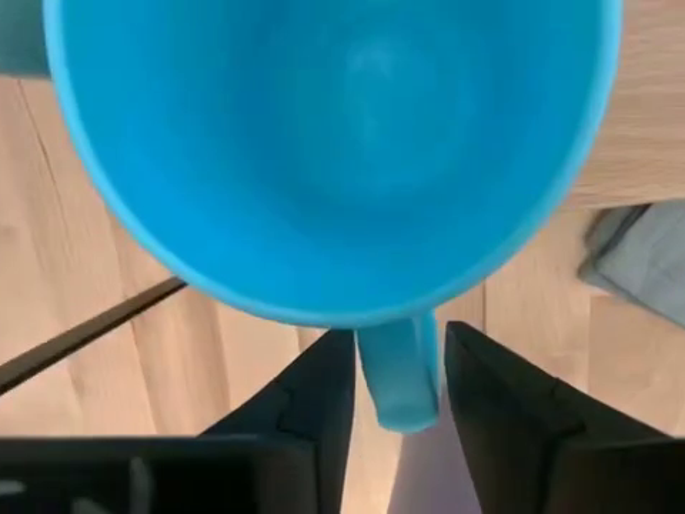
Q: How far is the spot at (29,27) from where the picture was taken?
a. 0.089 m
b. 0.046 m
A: a.
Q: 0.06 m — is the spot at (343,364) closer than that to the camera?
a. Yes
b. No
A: b.
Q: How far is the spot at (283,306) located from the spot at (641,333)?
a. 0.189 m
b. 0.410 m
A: a.
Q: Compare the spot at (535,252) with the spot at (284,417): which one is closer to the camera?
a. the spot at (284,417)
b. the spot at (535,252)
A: a.
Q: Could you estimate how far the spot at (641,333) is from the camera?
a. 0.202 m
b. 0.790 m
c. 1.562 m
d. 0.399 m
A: a.
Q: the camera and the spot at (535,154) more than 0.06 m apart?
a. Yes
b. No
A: a.
